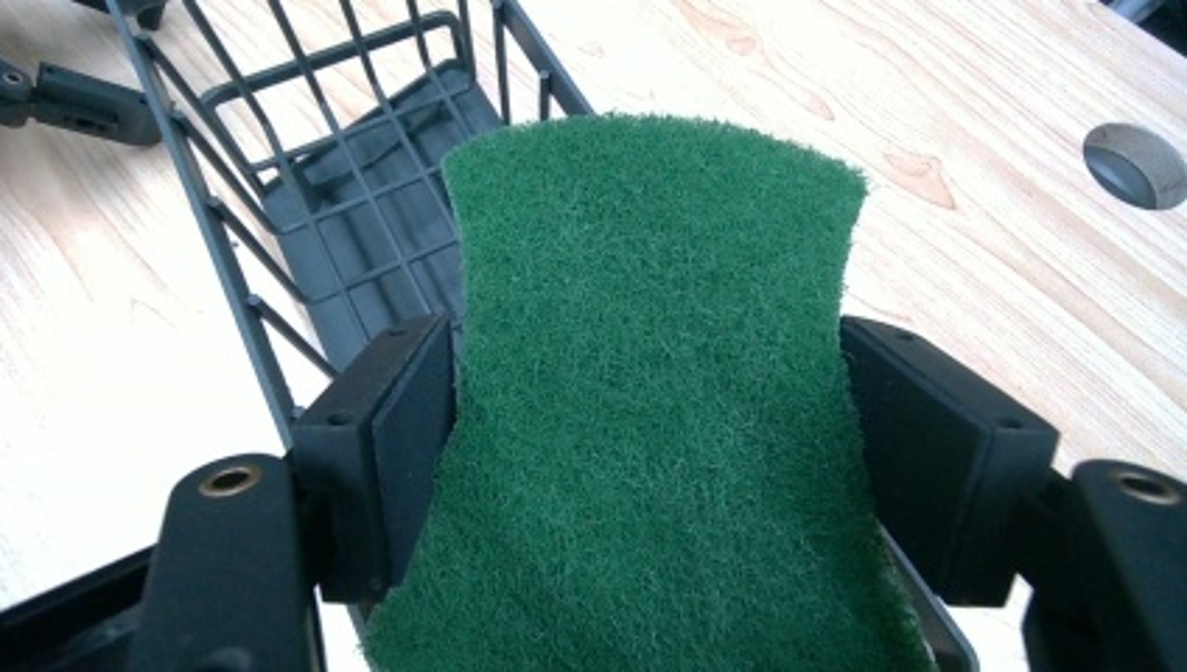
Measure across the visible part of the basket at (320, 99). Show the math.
True size ≈ 9.1 cm
Opposite edges: (199, 222), (566, 76)
Apparent size = √((566 - 199)² + (222 - 76)²) = 395 px
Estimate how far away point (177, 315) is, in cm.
22.8
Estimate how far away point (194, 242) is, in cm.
24.0
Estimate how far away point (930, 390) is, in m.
0.072
